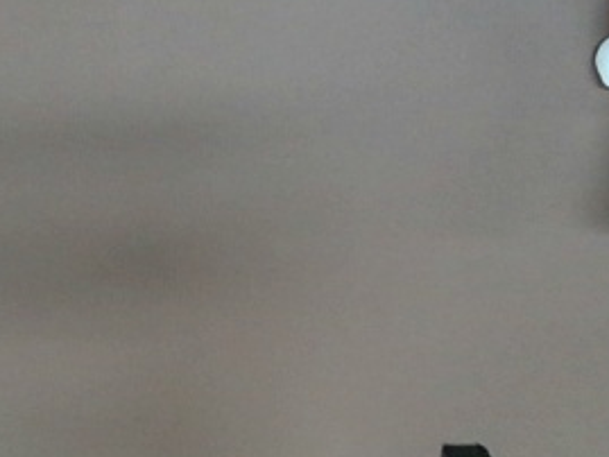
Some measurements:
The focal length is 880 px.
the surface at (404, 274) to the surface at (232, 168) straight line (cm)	15.2
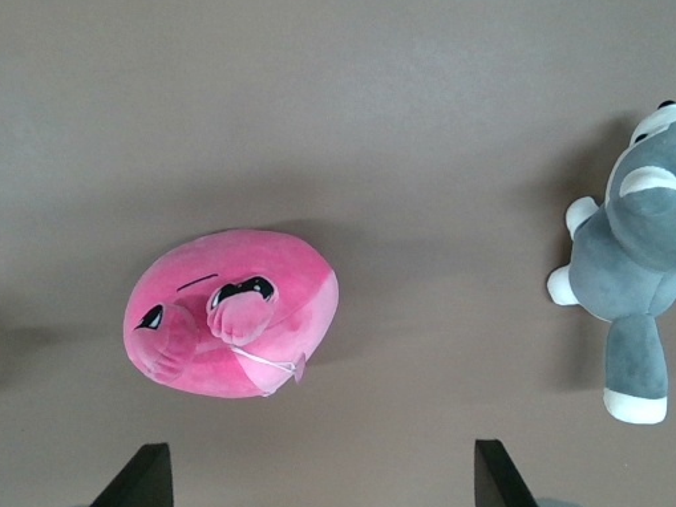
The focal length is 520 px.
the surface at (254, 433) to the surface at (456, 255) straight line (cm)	29.7
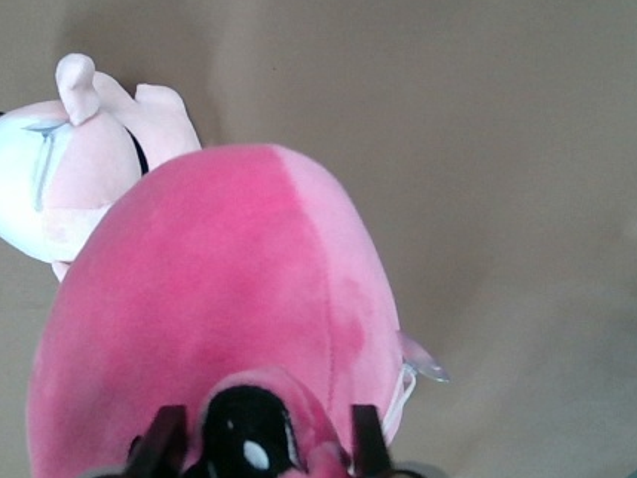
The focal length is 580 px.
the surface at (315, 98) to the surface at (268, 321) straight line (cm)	35.1
